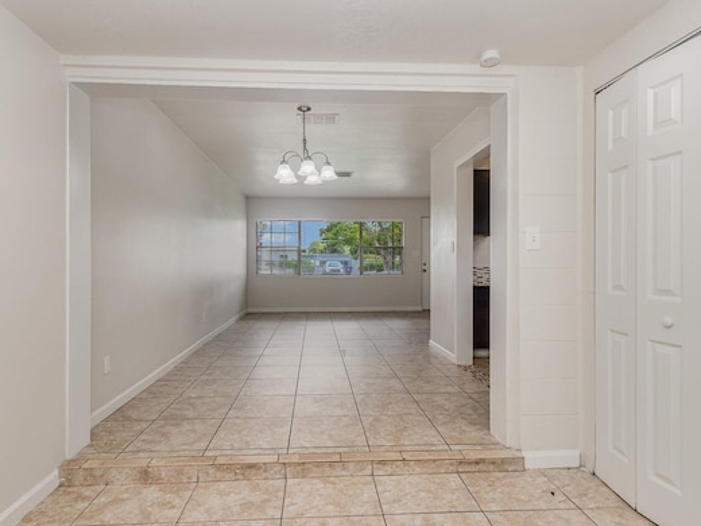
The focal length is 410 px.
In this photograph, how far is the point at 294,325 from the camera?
22.9 feet

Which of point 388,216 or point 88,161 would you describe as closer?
point 88,161

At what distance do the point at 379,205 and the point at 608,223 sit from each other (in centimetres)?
693

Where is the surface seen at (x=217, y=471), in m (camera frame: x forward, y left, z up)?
(2.18, 0.71, -1.12)

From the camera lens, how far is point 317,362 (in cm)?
444

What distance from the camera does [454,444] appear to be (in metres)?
2.46

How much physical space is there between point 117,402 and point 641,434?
127 inches

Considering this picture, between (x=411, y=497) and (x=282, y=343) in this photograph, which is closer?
(x=411, y=497)

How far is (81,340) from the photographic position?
2.28m

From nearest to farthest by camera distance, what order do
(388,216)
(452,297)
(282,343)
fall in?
(452,297) → (282,343) → (388,216)

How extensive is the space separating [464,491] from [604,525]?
1.99ft

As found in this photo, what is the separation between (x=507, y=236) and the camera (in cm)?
239

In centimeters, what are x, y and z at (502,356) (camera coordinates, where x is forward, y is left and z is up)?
(245, -89, -55)

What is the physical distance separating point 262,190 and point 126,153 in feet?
15.8

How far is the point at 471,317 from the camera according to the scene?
4.32m

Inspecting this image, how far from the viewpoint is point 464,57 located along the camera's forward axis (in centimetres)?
226

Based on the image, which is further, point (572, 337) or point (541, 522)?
point (572, 337)

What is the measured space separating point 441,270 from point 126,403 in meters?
3.44

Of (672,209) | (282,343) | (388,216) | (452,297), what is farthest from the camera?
(388,216)

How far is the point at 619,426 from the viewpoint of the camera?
209 centimetres

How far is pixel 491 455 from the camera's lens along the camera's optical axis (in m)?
2.34

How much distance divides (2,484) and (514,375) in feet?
8.38

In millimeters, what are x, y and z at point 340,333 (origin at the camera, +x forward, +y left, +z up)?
(6209, 159, -1072)
